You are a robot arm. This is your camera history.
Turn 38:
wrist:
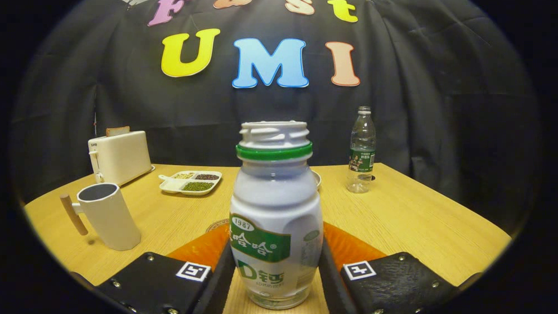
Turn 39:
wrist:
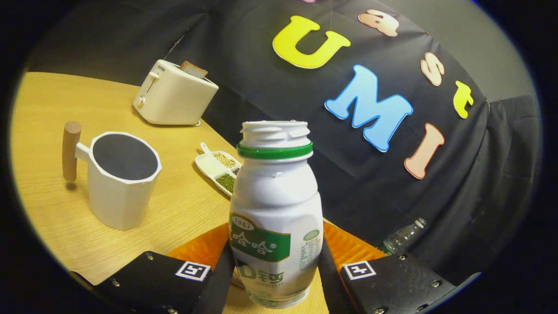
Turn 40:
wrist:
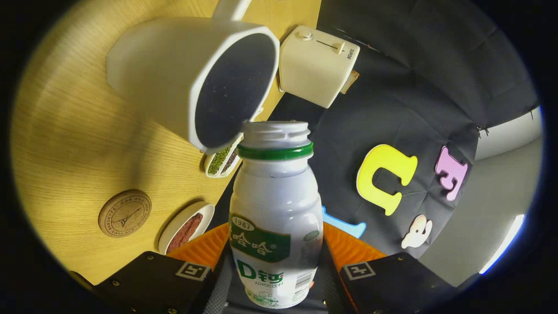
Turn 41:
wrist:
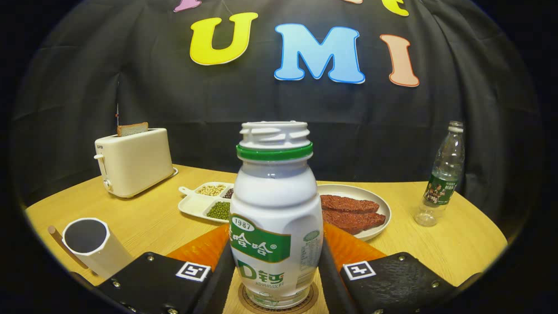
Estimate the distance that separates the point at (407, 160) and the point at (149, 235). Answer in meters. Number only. 0.905
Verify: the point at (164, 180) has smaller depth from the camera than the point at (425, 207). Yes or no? no
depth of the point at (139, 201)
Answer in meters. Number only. 0.337
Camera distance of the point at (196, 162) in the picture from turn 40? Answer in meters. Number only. 0.350
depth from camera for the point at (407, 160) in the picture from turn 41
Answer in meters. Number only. 0.658
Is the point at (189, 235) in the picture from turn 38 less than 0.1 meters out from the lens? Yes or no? no
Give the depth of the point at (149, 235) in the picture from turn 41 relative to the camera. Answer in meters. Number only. 0.234
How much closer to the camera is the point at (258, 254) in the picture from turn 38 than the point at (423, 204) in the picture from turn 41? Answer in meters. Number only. 0.174
